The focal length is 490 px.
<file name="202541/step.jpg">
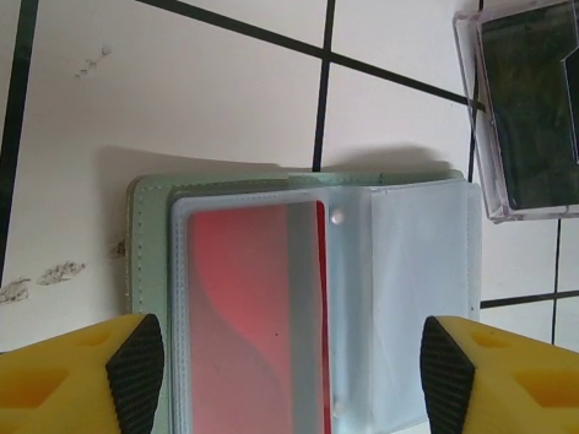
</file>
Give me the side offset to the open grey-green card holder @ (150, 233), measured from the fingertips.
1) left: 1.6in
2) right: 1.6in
1
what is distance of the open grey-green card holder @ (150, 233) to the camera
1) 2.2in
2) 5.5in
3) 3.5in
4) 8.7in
2
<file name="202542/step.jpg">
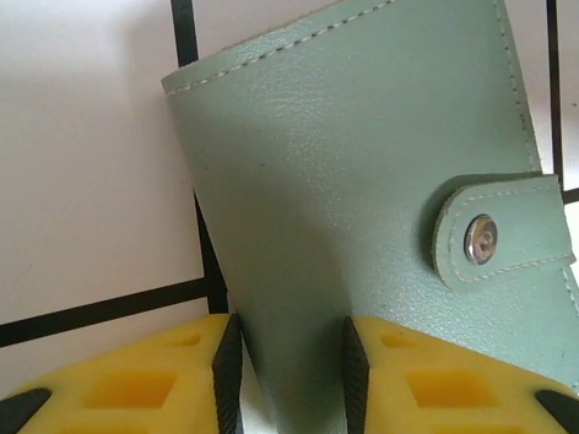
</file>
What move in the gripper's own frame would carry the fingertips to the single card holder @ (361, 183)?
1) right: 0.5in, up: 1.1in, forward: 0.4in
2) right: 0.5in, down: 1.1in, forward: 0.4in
1
